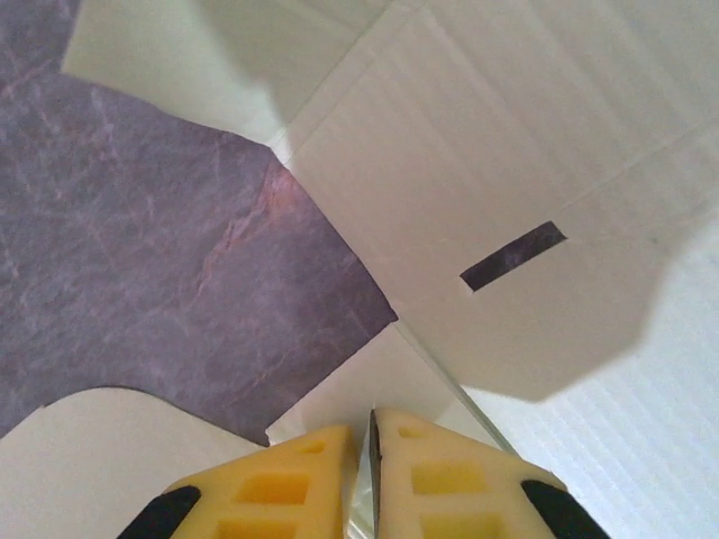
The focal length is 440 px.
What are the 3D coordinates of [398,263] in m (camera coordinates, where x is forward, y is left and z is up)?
(0.096, -0.010, 0.002)

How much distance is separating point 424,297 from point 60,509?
94 mm

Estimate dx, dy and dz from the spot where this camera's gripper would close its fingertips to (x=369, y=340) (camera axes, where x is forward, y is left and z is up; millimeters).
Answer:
(4, -2, 19)

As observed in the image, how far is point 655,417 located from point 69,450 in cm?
13.0

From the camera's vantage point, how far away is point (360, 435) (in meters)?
0.10

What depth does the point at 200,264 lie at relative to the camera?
0.10m

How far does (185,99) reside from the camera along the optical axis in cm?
9.5

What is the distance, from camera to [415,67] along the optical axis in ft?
0.29

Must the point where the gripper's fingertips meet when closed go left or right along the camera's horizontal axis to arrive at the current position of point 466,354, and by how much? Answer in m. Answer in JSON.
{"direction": "right", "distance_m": 0.023}

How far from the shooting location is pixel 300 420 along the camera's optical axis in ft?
0.32

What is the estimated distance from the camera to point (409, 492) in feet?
0.20

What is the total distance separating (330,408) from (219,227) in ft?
0.15

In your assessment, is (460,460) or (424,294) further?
(424,294)

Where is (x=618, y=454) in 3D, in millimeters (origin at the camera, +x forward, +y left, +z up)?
(98, -59, -41)

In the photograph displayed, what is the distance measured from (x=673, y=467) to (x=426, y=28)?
10.9 centimetres

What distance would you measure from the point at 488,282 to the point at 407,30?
0.05 metres

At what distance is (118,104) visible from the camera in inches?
3.74

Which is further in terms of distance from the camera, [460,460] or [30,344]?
[30,344]

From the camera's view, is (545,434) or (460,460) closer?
(460,460)

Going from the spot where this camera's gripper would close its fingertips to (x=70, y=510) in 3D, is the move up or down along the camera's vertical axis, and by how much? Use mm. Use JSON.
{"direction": "down", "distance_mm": 19}

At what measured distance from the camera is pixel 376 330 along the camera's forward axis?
9.7 cm

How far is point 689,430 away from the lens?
0.318 feet

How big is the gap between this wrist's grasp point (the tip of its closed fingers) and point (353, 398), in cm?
0.8

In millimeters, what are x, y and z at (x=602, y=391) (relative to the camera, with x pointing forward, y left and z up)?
(92, -52, -25)

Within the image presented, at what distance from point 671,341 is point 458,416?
45 mm
